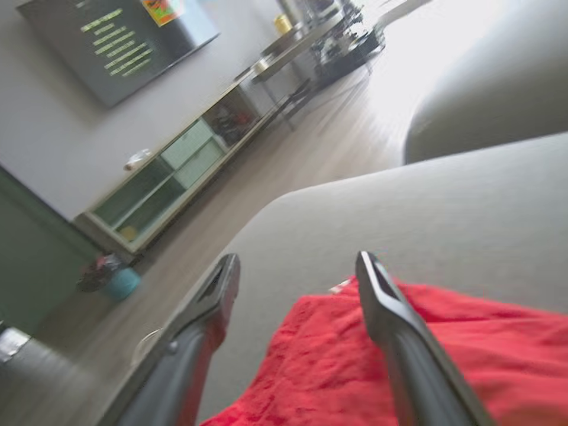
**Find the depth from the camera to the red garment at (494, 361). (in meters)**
0.123 m

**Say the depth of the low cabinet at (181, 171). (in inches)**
82.3 in

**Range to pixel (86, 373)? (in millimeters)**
1431 mm

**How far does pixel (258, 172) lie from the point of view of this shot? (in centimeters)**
202.4 cm

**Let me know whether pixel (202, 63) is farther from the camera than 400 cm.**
no

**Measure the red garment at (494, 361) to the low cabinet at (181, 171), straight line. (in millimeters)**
2159 mm

